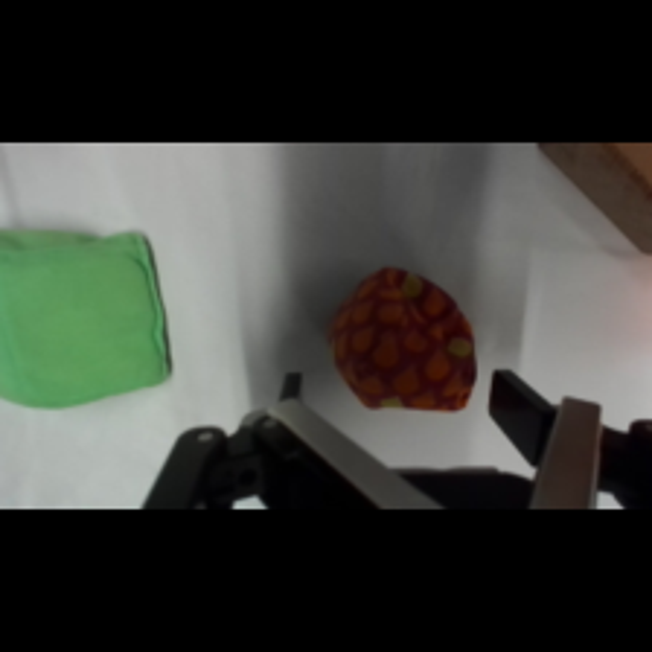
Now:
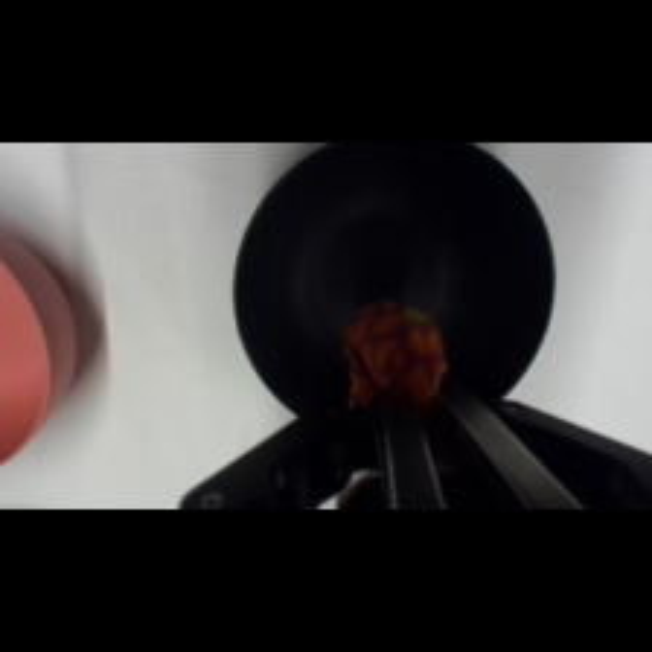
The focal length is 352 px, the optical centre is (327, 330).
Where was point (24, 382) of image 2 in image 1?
out of view
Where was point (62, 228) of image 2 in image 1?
out of view
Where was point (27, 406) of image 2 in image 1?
out of view
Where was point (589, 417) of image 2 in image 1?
out of view
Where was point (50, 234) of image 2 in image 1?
out of view
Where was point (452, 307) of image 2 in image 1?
out of view
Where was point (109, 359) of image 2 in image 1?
out of view
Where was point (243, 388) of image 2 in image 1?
out of view
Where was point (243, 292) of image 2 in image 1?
out of view
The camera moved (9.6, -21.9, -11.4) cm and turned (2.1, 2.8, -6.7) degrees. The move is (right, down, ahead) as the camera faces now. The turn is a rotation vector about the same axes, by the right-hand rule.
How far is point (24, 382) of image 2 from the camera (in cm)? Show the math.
Match in image 1: out of view, so can't triangulate
Depth: about 26.0 cm
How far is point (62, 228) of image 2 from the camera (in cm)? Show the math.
Match in image 1: out of view, so can't triangulate
Depth: about 24.2 cm
